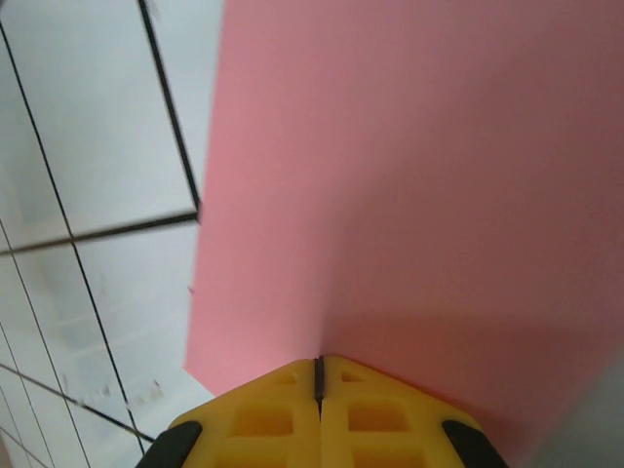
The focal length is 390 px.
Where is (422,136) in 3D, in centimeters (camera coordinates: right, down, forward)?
(2.0, -1.8, 6.8)

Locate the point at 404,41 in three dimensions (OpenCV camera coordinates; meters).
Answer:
(0.016, -0.034, 0.066)

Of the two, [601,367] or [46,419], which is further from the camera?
[46,419]

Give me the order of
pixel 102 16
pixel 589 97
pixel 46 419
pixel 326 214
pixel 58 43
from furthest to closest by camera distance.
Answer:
1. pixel 46 419
2. pixel 58 43
3. pixel 102 16
4. pixel 326 214
5. pixel 589 97

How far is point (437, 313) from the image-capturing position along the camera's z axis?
7.6cm

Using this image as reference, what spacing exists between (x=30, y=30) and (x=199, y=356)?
13.9 cm

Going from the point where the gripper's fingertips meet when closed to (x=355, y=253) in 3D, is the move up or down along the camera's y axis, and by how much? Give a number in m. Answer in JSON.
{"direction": "up", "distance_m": 0.031}

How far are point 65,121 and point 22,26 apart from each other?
40 mm

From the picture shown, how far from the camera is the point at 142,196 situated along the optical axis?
0.129 metres

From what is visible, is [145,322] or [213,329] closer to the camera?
[213,329]

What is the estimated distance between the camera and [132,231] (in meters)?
0.140

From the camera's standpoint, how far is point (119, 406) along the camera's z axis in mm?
196

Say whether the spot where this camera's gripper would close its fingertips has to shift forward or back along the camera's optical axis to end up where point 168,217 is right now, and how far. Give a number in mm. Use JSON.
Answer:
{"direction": "forward", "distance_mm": 30}

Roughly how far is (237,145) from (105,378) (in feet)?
0.542

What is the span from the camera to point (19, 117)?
17.4cm

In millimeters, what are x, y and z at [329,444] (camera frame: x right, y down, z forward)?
(3, 31, 57)

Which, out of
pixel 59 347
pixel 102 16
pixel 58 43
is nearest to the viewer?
pixel 102 16

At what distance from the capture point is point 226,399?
0.233ft

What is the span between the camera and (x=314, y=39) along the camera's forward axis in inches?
2.98

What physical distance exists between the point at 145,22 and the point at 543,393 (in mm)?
128

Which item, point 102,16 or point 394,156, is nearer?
point 394,156

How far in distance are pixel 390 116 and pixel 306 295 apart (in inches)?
1.85

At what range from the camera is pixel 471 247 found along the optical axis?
68 mm

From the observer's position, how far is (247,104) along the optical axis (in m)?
0.091

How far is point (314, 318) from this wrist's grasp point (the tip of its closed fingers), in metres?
0.015

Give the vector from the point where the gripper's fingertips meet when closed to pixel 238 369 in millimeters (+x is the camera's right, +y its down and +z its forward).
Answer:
(-25, 7, 29)

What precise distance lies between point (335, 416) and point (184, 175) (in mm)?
79
